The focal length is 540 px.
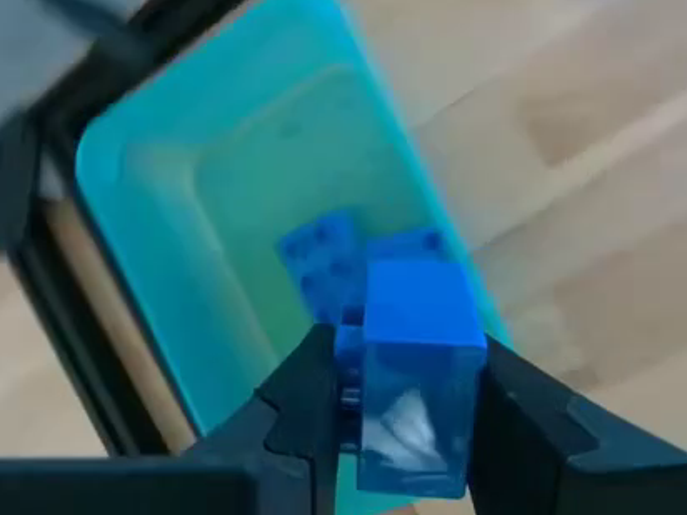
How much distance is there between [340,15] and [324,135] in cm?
7.1

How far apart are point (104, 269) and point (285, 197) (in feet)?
0.384

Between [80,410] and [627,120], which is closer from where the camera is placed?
[627,120]

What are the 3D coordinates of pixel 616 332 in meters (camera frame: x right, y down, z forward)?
(0.118, 0.032, 0.232)

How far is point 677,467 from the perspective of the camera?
42 mm

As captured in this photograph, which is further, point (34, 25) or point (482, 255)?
point (34, 25)

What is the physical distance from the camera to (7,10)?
4.539 ft

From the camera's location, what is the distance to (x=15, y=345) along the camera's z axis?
32.6 cm

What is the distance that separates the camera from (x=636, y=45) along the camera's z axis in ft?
0.727

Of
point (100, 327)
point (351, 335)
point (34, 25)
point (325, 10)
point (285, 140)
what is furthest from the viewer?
point (34, 25)

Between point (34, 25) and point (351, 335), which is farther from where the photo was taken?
point (34, 25)

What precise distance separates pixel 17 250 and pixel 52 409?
0.098 meters

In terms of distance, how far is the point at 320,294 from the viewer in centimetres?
24.4

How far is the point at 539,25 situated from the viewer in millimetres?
232

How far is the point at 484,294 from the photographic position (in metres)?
0.246

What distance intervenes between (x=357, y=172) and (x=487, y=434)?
191 mm

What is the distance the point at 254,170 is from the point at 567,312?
16.3 centimetres

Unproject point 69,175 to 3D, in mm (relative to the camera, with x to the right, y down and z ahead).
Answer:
(-148, -44, 291)

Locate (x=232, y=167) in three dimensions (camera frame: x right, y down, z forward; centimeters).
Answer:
(-5.7, -4.6, 27.7)

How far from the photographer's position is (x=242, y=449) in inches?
2.38

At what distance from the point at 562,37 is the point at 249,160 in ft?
0.508

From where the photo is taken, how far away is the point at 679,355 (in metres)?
0.225

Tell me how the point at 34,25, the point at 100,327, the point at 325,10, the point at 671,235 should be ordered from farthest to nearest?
the point at 34,25
the point at 100,327
the point at 671,235
the point at 325,10
